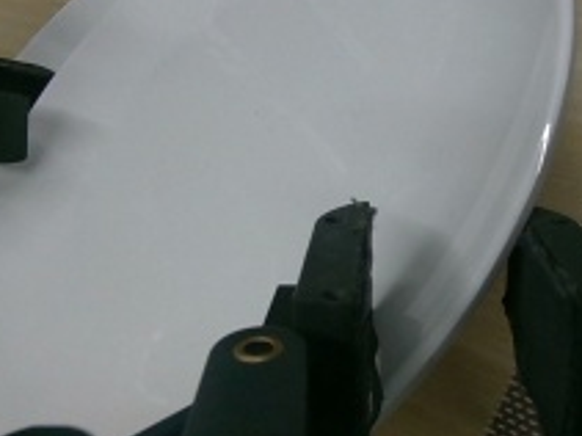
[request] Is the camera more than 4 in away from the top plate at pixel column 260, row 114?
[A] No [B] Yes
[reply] [B] Yes
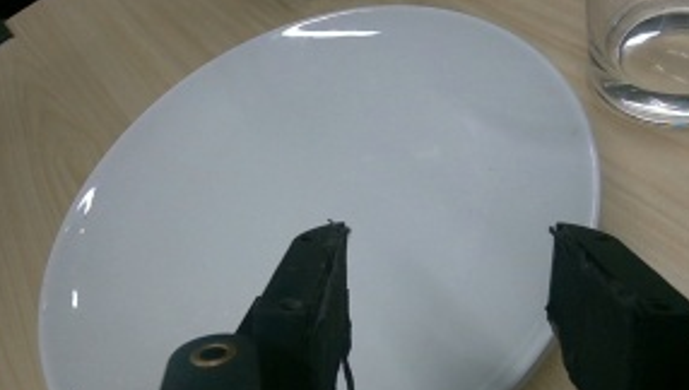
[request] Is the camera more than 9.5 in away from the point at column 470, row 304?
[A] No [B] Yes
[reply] [A] No
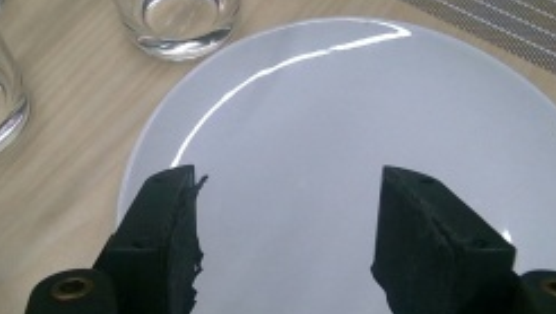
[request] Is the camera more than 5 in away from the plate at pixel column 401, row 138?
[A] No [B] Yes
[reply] [B] Yes
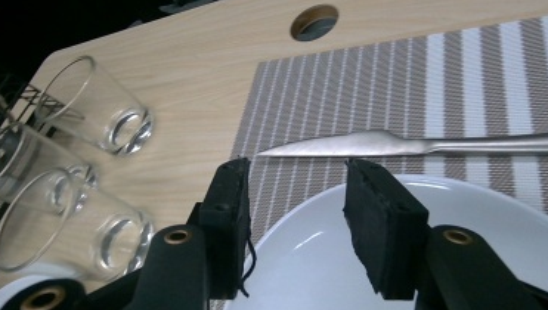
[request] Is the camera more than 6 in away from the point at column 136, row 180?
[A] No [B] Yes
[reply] [B] Yes
